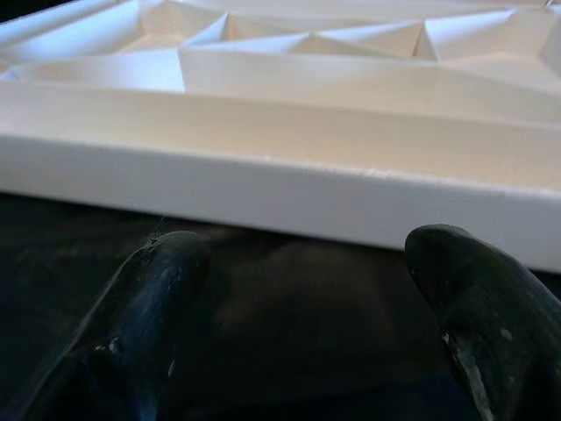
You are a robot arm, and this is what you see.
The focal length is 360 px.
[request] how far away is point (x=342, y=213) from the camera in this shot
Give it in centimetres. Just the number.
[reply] 12.4
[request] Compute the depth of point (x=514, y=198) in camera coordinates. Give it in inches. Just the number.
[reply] 4.2
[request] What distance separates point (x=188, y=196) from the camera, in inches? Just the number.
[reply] 5.3
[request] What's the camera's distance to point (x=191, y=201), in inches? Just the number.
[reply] 5.4
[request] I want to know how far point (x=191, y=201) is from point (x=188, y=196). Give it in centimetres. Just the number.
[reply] 0.2
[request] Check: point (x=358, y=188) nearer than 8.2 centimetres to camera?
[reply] No.
